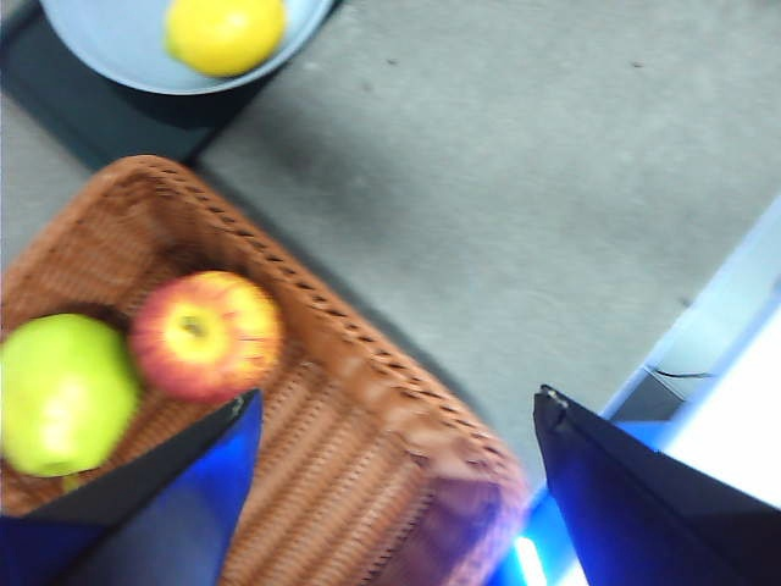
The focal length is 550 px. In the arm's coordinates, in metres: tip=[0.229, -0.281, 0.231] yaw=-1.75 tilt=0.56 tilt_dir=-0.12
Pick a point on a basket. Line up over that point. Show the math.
Basket: at (367, 404)
Going straight down, the gripper lands at: (413, 405)
Error right in the picture ≈ -0.029 m
Error up in the picture ≈ 0.001 m
Picture right, in the arm's axes = (cos(yaw), sin(yaw)) = (cos(-1.75), sin(-1.75)) = (-0.178, -0.984)
Picture up, in the arm's axes = (-sin(yaw), cos(yaw)) = (0.984, -0.178)
Move = error right × picture right + error up × picture up = -0.029 × (-0.178, -0.984) + 0.001 × (0.984, -0.178) = (0.006, 0.028) m
New position = tip + move = (0.229, -0.281) + (0.006, 0.028) = (0.235, -0.253) m
Distance to move = √(0.006² + 0.028²) = 0.029 m
Lined up before the move (within 0.02 m)? 0.029 ≥ 0.02, so no
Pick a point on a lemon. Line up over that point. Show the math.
Lemon: at (226, 29)
Going straight down, the gripper lands at: (413, 405)
Error right in the picture ≈ -0.108 m
Error up in the picture ≈ 0.222 m
Picture right, in the arm's axes = (cos(yaw), sin(yaw)) = (cos(-1.75), sin(-1.75)) = (-0.178, -0.984)
Picture up, in the arm's axes = (-sin(yaw), cos(yaw)) = (0.984, -0.178)
Move = error right × picture right + error up × picture up = -0.108 × (-0.178, -0.984) + 0.222 × (0.984, -0.178) = (0.238, 0.067) m
New position = tip + move = (0.229, -0.281) + (0.238, 0.067) = (0.467, -0.214) m
Distance to move = √(0.238² + 0.067²) = 0.247 m
Lined up before the move (within 0.02 m)? 0.247 ≥ 0.02, so no
